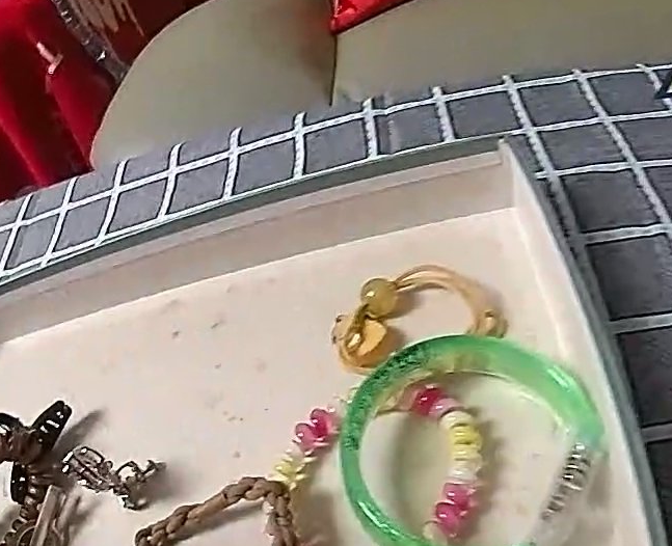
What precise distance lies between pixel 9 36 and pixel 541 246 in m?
0.748

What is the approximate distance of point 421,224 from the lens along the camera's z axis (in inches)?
10.27

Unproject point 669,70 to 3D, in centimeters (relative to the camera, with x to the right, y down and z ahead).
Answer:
(18.0, -12.0, 30.6)

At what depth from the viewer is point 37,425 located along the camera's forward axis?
22.1 cm

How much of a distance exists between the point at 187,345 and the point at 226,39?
51.7cm

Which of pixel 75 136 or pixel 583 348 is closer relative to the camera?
pixel 583 348

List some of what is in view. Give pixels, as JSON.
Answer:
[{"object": "green bangle", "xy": [467, 452]}, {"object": "yellow hair tie", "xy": [395, 317]}, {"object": "bead bracelet", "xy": [457, 503]}]

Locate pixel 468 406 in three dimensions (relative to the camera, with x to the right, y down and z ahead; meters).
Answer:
(0.042, 0.041, 0.194)

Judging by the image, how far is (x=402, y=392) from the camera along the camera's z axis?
0.649 ft

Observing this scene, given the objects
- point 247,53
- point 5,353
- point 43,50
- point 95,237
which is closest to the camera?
point 5,353

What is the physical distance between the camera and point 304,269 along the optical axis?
263 millimetres

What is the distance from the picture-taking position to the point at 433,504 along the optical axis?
17.4cm

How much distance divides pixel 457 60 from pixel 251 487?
0.496 m

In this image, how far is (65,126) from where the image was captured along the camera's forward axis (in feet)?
2.573

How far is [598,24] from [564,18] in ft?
0.117

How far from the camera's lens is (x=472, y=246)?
246 millimetres

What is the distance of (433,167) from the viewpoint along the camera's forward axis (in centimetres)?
24.4

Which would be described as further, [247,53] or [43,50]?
[43,50]
